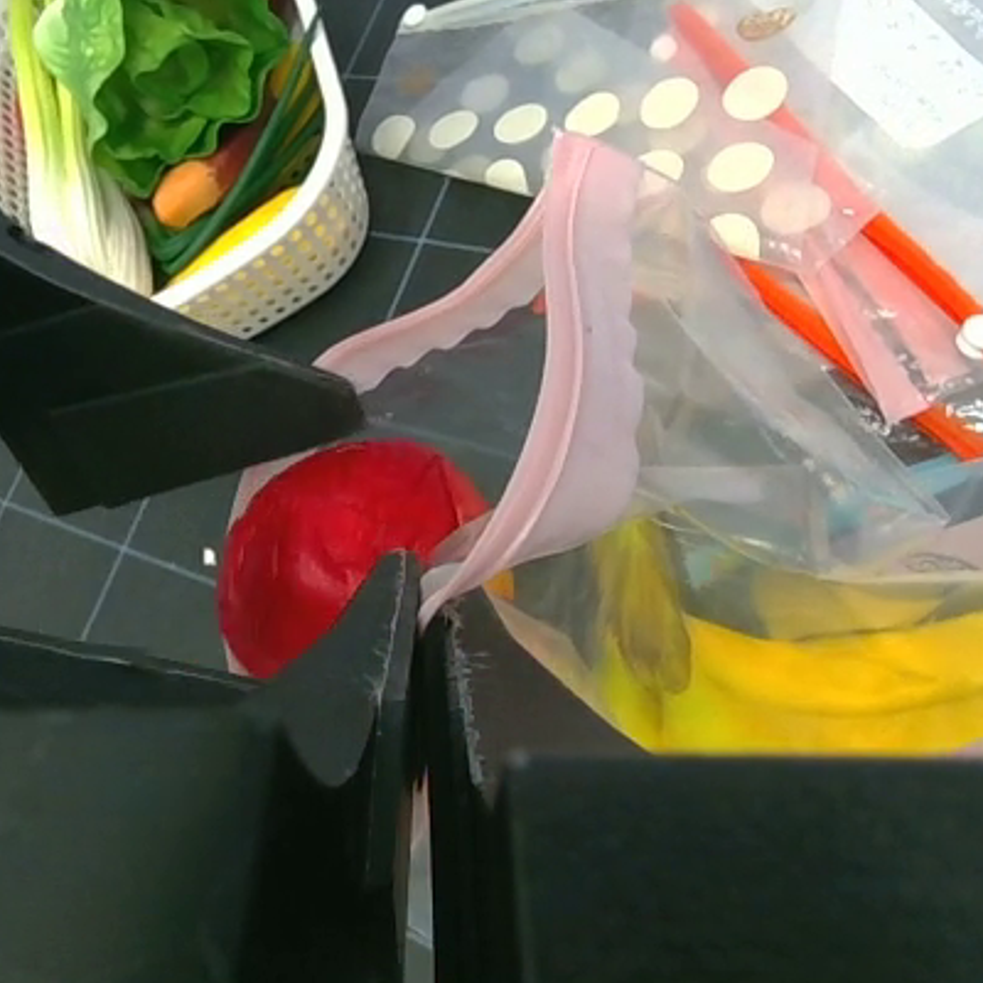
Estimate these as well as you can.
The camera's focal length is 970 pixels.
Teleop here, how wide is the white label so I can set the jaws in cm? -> 5.4
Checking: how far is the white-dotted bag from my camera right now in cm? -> 48.0
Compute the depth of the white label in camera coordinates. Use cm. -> 44.7
